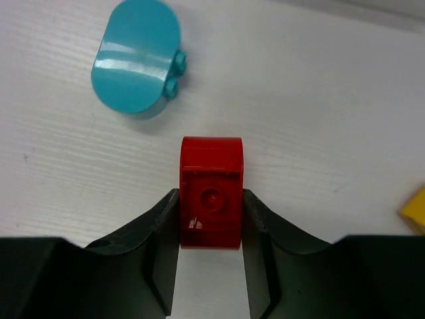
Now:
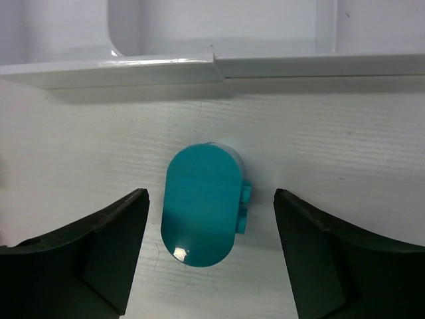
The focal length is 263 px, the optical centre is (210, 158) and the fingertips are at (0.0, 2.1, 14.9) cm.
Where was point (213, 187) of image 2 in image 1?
[151, 38]
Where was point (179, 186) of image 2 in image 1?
[120, 31]
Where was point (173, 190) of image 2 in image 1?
[113, 33]
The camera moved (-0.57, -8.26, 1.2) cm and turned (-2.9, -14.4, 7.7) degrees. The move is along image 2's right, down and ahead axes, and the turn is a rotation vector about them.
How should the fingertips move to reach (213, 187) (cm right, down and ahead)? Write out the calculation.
Match in image 1: (151, 38)
Lens distortion: small
Corrected for the turn = (151, 38) rotated by (2.9, 14.4, -7.7) degrees = (201, 30)
Disparity in y = 30 - 187 = -157 px
Pixels from centre = 30 - 158 = -128 px
Depth = (focal length · move down - pixels from centre · move ahead) / disparity = (263 · (-8.26) - (-128) · 1.2) / (-157) = (-2172.38 - (-153.6)) / (-157) = -2018.78 / (-157) = 12.9 cm
Right of the camera = (x - centre x) · depth / focal length = (213 - 210) · 12.9 / 263 = 0.1 cm
Down from the camera = (y - centre y) · depth / focal length = (187 - 158) · 12.9 / 263 = 1.4 cm
From the fingertips = (right, down, depth) - fingertips = (0.1, 1.4, 12.9) - (0.0, 2.1, 14.9) = (0.1, -0.7, -2.0) cm
Between the fingers? no
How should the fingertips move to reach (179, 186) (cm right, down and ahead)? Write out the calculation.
Match in image 1: (120, 31)
Lens distortion: small
Corrected for the turn = (120, 31) rotated by (2.9, 14.4, -7.7) degrees = (172, 31)
Disparity in y = 31 - 186 = -155 px
Pixels from centre = 31 - 158 = -127 px
Depth = (focal length · move down - pixels from centre · move ahead) / disparity = (263 · (-8.26) - (-127) · 1.2) / (-155) = (-2172.38 - (-152.4)) / (-155) = -2019.98 / (-155) = 13.0 cm
Right of the camera = (x - centre x) · depth / focal length = (179 - 210) · 13.0 / 263 = -1.5 cm
Down from the camera = (y - centre y) · depth / focal length = (186 - 158) · 13.0 / 263 = 1.4 cm
From the fingertips = (right, down, depth) - fingertips = (-1.5, 1.4, 13.0) - (0.0, 2.1, 14.9) = (-1.5, -0.7, -1.9) cm
Between the fingers? no
